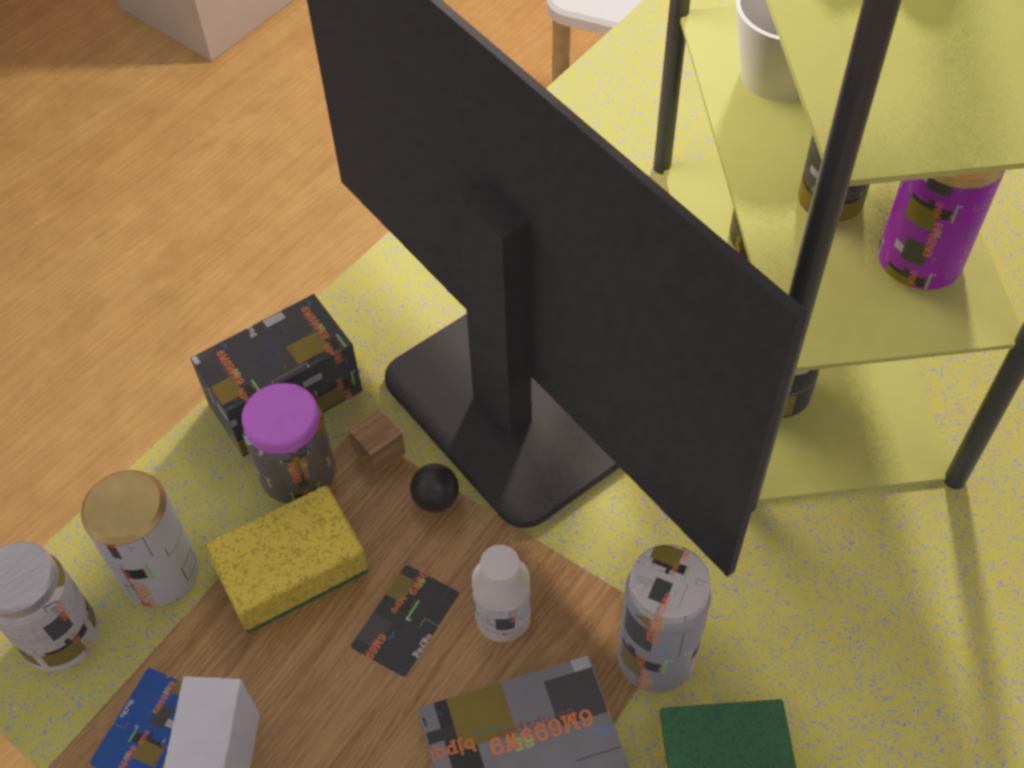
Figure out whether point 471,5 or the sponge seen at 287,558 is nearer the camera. sponge seen at 287,558
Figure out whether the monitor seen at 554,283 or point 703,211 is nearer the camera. monitor seen at 554,283
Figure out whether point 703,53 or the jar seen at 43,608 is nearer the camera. jar seen at 43,608
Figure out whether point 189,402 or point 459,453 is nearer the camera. point 459,453
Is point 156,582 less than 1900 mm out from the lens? yes
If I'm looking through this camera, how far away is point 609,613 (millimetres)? 1053
